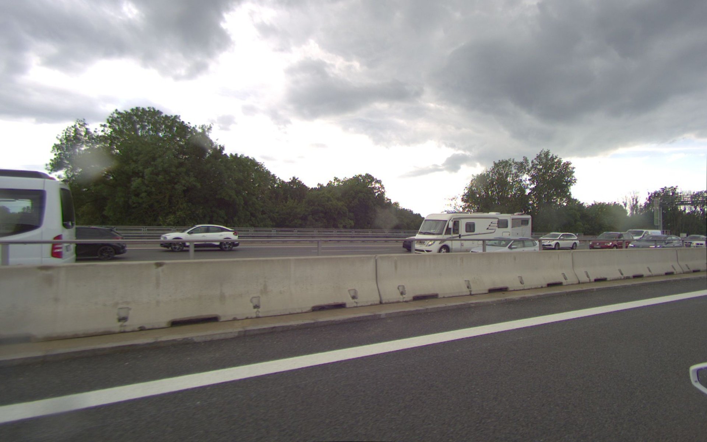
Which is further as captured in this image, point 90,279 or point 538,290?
point 538,290

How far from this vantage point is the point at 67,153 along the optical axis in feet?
154

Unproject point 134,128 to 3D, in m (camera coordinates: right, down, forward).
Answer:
(-28.87, -11.87, 47.19)

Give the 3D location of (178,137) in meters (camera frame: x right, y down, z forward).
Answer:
(-21.17, -9.84, 43.28)

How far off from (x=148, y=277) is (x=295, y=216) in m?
66.2

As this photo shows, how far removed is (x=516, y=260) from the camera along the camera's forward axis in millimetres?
8442

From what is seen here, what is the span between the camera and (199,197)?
5022 centimetres

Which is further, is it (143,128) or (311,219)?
(311,219)

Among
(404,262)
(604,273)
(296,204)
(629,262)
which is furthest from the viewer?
(296,204)

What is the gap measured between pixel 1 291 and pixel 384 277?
5182mm

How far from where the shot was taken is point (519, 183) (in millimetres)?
78716

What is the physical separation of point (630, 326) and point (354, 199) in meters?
71.7

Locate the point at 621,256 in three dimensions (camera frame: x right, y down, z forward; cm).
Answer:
(783, 94, 1072)

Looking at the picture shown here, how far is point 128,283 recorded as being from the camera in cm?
465

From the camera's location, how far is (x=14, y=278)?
4133 millimetres

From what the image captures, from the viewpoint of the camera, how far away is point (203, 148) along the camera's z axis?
44416 mm

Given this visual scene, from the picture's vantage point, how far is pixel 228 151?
49618 millimetres

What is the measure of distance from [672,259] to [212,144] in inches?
2138

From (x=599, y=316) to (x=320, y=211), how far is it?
62786mm

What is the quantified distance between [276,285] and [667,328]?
588 centimetres

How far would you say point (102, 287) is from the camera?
14.9 ft

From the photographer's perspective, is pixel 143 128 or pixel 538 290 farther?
pixel 143 128

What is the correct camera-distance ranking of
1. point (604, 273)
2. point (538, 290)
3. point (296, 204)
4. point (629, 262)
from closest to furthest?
point (538, 290)
point (604, 273)
point (629, 262)
point (296, 204)
